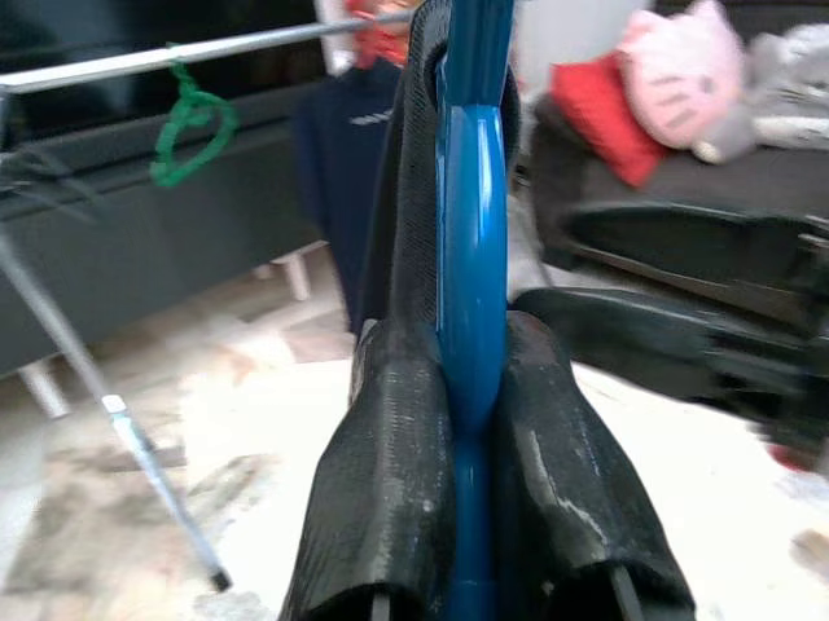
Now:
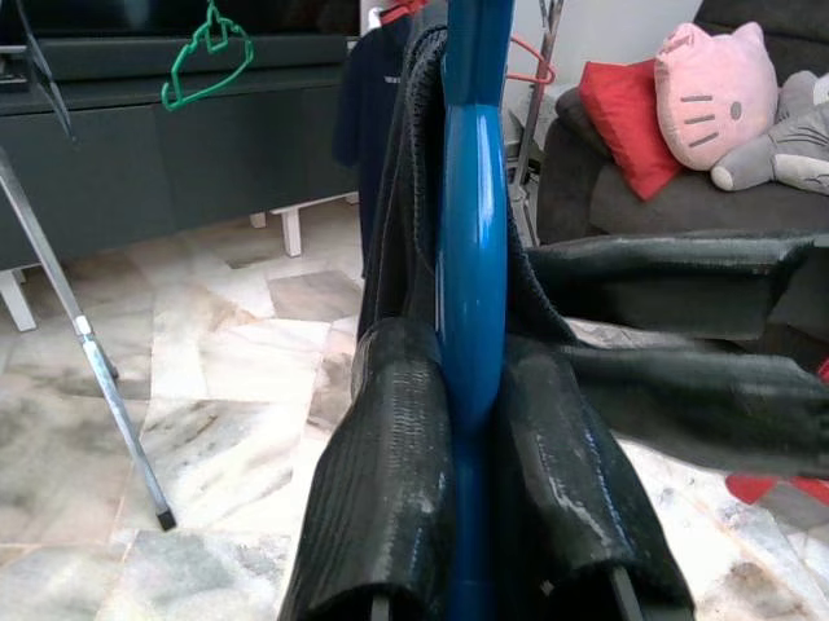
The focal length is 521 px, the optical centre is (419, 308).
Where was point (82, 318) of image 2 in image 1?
[109, 397]
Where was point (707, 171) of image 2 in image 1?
[690, 147]
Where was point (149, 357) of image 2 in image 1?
[180, 423]
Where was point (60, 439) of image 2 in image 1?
[107, 517]
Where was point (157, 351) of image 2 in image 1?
[186, 416]
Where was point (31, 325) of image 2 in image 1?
[62, 411]
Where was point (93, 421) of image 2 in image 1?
[136, 494]
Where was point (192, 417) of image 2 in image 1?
[230, 475]
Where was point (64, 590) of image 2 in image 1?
out of view
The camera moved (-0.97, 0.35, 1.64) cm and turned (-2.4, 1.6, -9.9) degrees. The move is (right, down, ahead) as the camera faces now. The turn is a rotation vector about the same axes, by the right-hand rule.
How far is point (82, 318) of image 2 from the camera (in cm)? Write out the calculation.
Match in image 1: (109, 397)
Lens distortion: small
Without the rotation = (109, 397) rotated by (2.4, -1.6, 9.9) degrees = (81, 320)
Disparity in y = 320 - 318 = 2 px, too small to triangulate
Depth by eye ≈ 82.0 cm
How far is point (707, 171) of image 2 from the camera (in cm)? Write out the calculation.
Match in image 1: (690, 147)
Lens distortion: small
Without the rotation = (690, 147) rotated by (2.4, -1.6, 9.9) degrees = (700, 173)
Disparity in x = 700 - 707 = -7 px, too small to triangulate
Depth by eye ≈ 129.0 cm
